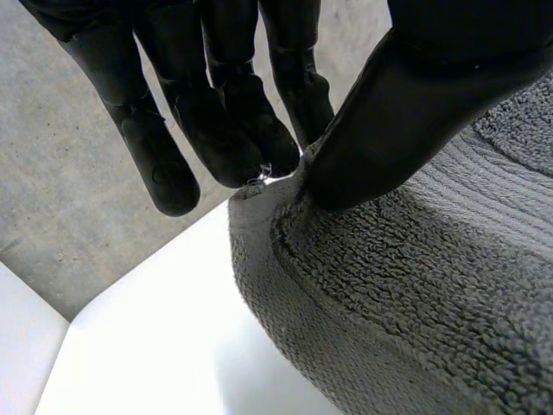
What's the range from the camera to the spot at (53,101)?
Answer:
47.1 centimetres, roughly.
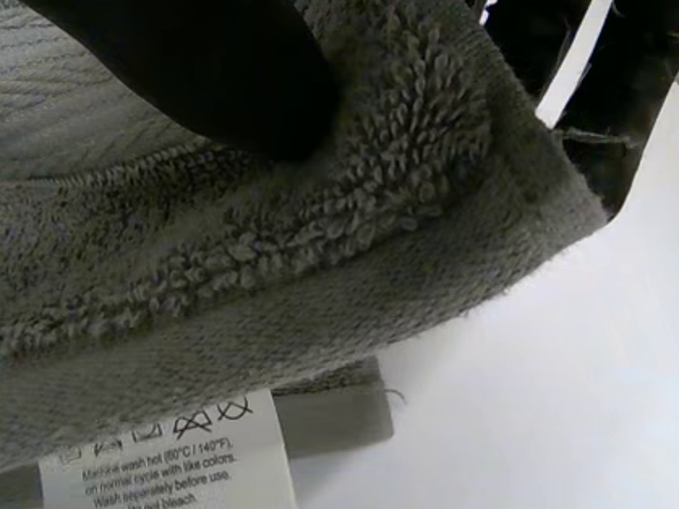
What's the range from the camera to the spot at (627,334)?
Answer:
37.2 centimetres, roughly.
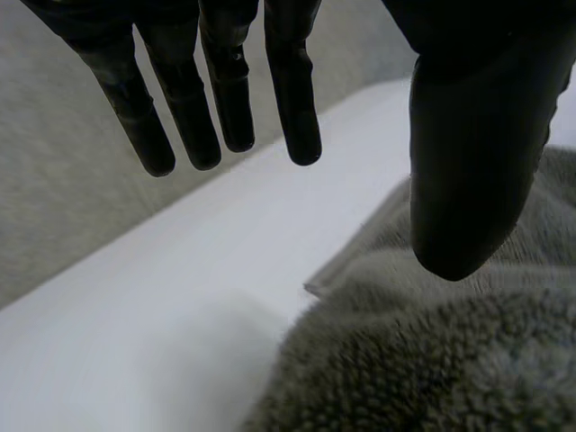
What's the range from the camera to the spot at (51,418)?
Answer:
28.1 centimetres, roughly.
